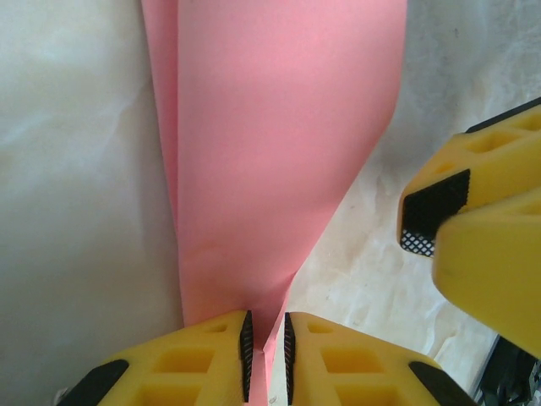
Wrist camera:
point <396, 178> range from camera (inches)	5.4
point <349, 59> range from camera (inches)	3.9
point <237, 49> range from camera (inches)	3.1
